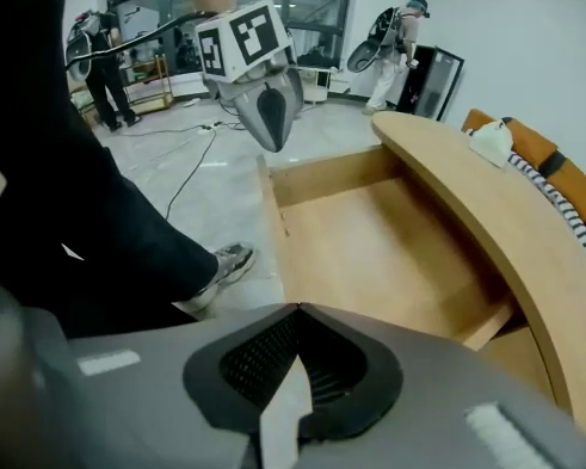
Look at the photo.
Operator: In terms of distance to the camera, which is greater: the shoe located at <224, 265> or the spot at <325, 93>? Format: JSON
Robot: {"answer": "spot at <325, 93>"}
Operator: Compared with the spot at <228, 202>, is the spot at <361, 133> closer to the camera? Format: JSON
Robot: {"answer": false}
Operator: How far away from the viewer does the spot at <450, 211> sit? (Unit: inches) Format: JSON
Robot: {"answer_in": 9.9}
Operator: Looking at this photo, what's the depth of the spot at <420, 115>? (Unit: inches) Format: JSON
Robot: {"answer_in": 65.7}
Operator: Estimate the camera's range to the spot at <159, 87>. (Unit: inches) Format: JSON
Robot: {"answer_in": 61.1}
